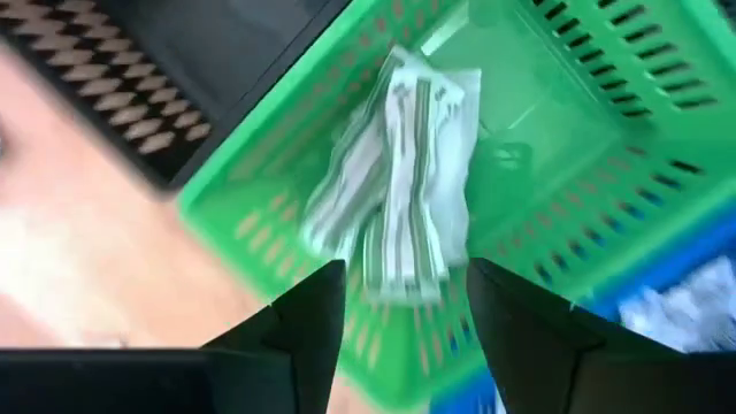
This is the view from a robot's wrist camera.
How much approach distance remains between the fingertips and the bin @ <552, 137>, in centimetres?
6.0cm from the fingertips.
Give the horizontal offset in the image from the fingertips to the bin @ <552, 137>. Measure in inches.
2.6in to the right or so.
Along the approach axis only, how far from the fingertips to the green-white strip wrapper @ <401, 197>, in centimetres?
Roughly 3.6cm.
